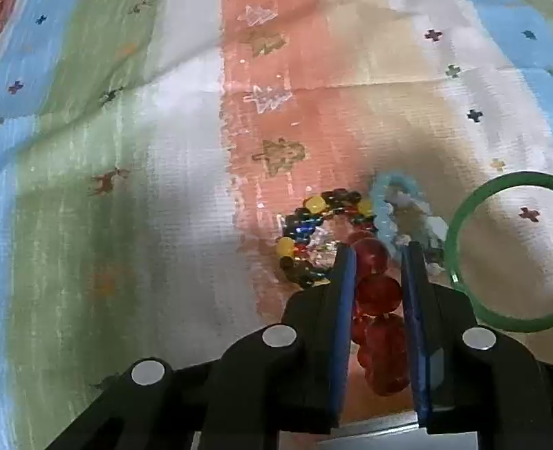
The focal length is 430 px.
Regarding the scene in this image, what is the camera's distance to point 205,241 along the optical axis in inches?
11.65

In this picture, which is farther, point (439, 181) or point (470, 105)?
point (470, 105)

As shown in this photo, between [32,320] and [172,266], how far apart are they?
115 millimetres

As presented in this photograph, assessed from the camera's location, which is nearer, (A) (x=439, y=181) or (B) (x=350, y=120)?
(A) (x=439, y=181)

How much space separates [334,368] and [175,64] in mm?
361

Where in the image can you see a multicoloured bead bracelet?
[315, 235]

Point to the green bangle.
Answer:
(522, 252)

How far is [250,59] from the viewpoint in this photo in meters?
0.379

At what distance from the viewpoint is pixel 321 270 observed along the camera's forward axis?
28.6 centimetres

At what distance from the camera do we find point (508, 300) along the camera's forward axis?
0.883 ft

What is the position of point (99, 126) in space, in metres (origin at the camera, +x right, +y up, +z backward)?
(-0.153, 0.075, -0.333)

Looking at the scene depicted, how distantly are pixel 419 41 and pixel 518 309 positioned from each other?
29.6 centimetres

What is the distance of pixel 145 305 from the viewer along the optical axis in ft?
0.891

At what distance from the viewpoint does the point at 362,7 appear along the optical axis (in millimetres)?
435

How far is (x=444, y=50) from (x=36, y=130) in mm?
416

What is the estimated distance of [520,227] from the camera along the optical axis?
0.978 feet

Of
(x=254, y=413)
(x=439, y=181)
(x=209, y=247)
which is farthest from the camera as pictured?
(x=439, y=181)

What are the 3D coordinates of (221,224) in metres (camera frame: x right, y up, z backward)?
(-0.039, 0.000, -0.303)

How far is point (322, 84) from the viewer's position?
0.371m
